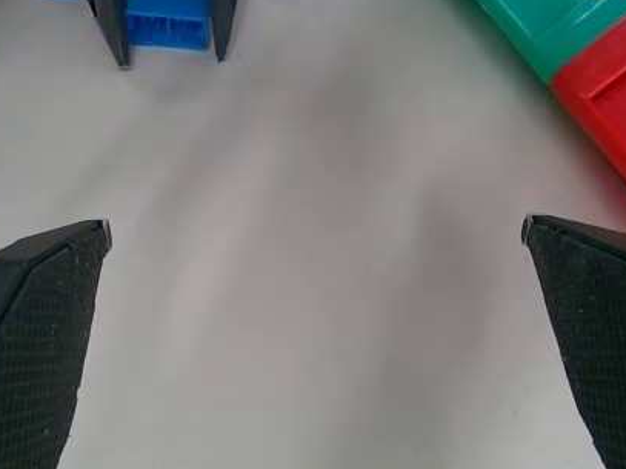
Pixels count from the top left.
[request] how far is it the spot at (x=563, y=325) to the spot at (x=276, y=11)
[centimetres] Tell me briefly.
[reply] It's about 19.2cm.
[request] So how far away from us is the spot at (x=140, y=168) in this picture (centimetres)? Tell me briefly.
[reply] The spot at (x=140, y=168) sits about 19.5cm away.
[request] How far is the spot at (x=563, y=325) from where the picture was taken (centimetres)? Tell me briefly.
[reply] That's 9.5cm.
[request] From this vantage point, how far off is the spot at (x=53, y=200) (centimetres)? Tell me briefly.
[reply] Maybe 18.4cm.
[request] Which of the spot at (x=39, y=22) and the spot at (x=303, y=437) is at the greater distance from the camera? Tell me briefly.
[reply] Farther: the spot at (x=39, y=22)
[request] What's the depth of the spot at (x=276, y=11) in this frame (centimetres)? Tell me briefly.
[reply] It's about 24.6cm away.
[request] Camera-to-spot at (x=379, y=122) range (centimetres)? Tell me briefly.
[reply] 21.9cm, roughly.
